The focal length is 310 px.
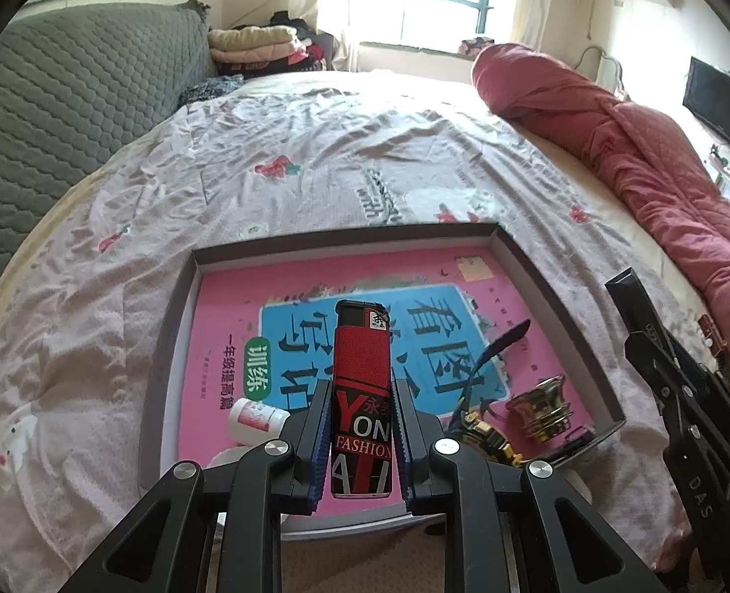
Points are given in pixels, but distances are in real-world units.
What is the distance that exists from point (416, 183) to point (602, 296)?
0.945 ft

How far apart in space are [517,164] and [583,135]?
1.330 ft

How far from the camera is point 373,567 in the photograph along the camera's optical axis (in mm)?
119

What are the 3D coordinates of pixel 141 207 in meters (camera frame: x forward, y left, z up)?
(0.340, 0.319, 0.131)

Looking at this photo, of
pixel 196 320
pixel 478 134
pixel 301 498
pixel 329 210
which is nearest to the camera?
pixel 301 498

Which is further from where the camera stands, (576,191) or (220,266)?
(576,191)

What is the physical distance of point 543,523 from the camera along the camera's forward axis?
4.3 cm

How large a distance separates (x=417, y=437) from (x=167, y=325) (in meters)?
0.19

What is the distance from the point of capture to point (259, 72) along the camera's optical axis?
1.30 meters

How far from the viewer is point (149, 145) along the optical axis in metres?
0.50

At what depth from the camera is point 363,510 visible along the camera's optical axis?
0.14 meters

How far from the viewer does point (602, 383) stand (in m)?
0.17

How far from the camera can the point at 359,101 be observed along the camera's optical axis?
0.71m

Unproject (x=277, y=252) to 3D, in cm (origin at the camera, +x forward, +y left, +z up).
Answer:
(26.4, 7.8, 3.9)

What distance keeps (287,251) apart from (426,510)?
9.41 inches

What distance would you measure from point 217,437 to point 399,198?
33.4cm

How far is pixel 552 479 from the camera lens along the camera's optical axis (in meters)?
0.06

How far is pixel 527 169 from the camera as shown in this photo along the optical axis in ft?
1.61

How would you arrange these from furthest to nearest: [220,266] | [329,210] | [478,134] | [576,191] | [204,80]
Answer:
[204,80] → [478,134] → [576,191] → [329,210] → [220,266]

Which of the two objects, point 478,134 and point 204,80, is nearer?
point 478,134

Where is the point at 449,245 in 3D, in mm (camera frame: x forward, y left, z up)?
(296, -84, 51)

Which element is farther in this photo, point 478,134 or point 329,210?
point 478,134
